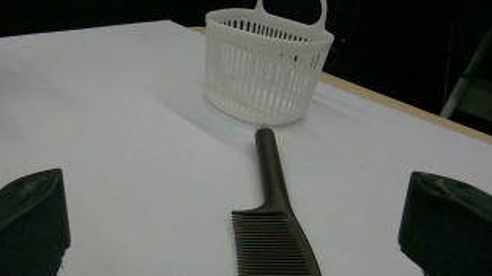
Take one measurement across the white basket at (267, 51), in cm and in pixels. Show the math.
Actual size ≈ 12.4 cm
Opposite edges: (207, 48), (328, 48)
Size in the image = 328 − 207 = 121 px
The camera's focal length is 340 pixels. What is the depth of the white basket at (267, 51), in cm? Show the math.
Distance = focal length × actual size / size in the image = 340 × 12.4 / 121 = 34.8 cm
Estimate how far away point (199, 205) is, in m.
0.263
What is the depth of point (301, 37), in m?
0.383
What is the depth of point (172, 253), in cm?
22.3
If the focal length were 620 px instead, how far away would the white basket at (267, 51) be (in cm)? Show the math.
Distance = focal length × actual size / size in the image = 620 × 12.4 / 121 = 63.5 cm
